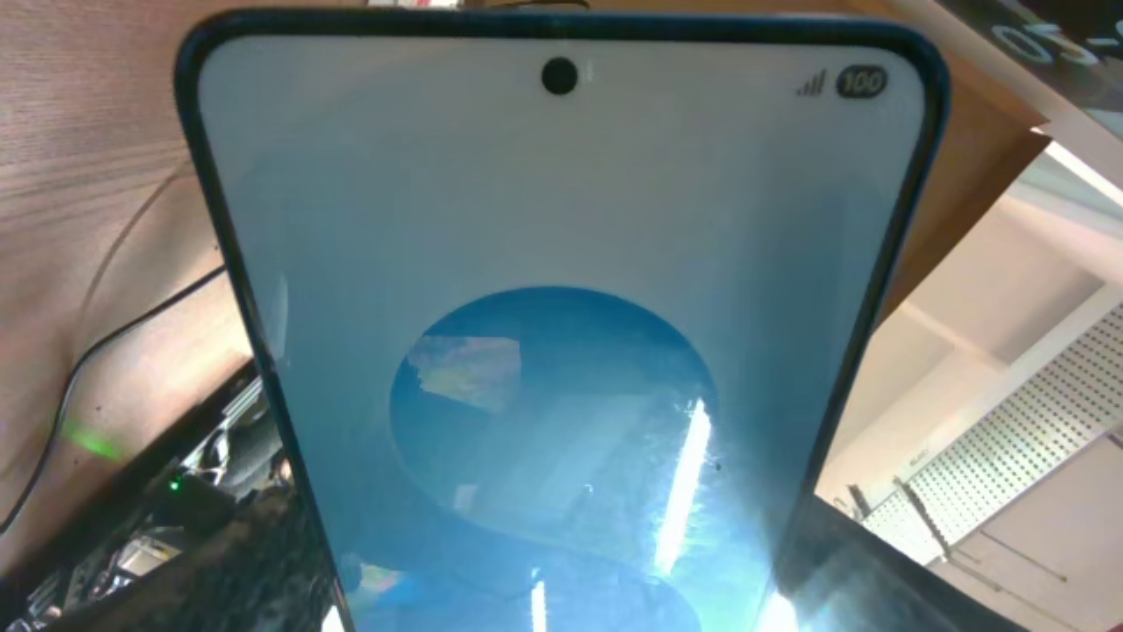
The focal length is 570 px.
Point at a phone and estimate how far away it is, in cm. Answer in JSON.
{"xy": [558, 211], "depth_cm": 6.9}
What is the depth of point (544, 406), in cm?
8.4
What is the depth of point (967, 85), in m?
0.858
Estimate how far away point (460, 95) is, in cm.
6.3
